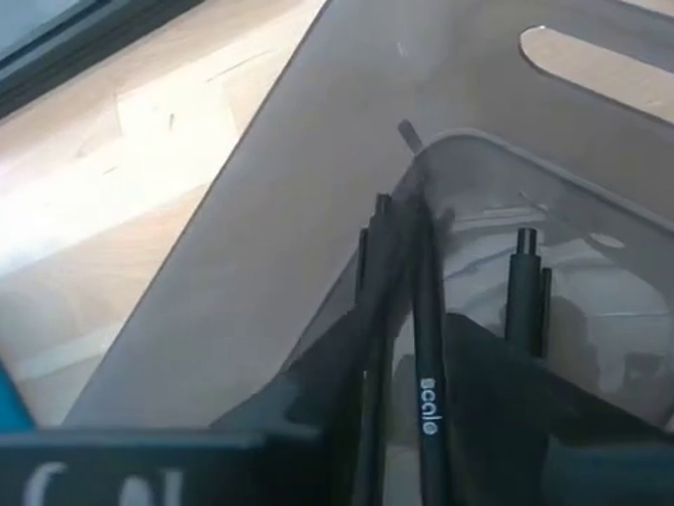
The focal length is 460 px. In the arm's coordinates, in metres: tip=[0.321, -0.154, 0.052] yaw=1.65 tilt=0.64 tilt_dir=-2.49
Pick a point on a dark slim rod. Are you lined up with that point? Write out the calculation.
Dark slim rod: pixel (427, 271)
Spot straight below the gripper: (459, 327)
Offset right in the image ≈ -0.009 m
Offset up in the image ≈ 0.019 m
Image right, in the arm's axes = (cos(yaw), sin(yaw)) = (cos(1.65), sin(1.65)) = (-0.079, 0.997)
Image up, in the arm's axes = (-sin(yaw), cos(yaw)) = (-0.997, -0.079)
Move = offset right · image right + offset up · image up = -0.009 · (-0.079, 0.997) + 0.019 · (-0.997, -0.079) = (-0.018, -0.010) m
New position = tip + move = (0.321, -0.154) + (-0.018, -0.010) = (0.303, -0.164) m
Length of the move = √((-0.018)² + (-0.010)²) = 0.021 m
Lined up (within 0.02 m)? 0.021 ≥ 0.02, so no
